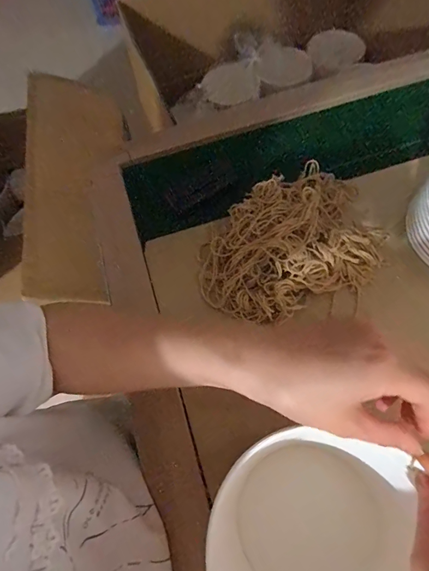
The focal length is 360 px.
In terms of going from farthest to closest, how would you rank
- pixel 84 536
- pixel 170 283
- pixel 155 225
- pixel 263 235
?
pixel 155 225, pixel 170 283, pixel 263 235, pixel 84 536

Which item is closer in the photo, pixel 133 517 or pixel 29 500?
pixel 29 500

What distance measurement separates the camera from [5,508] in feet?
0.675

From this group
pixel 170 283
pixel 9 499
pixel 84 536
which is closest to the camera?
pixel 9 499

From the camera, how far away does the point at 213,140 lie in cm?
54.3

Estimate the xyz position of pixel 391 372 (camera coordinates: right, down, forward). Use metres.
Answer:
(0.098, 0.048, 0.198)

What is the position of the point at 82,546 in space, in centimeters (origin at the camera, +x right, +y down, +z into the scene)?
(-9.7, 19.1, 25.9)

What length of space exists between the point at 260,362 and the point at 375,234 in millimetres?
300

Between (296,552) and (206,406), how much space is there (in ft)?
0.516

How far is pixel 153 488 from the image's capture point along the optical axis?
355 millimetres

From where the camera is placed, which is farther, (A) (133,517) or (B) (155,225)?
(B) (155,225)

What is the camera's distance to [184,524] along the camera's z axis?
1.135ft

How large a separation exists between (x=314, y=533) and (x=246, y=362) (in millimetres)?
225

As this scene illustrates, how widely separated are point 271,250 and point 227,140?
9.58 inches

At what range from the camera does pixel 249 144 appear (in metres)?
0.562

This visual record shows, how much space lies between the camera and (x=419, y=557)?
20.0 centimetres

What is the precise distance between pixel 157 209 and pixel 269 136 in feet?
0.677

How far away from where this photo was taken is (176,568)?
33.1 cm

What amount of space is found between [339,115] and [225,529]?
579mm

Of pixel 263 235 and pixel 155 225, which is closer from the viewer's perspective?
pixel 263 235

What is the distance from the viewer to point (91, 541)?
27.3 centimetres

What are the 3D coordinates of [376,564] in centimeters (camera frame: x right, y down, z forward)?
(14.3, 24.7, 31.2)

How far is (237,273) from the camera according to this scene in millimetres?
414
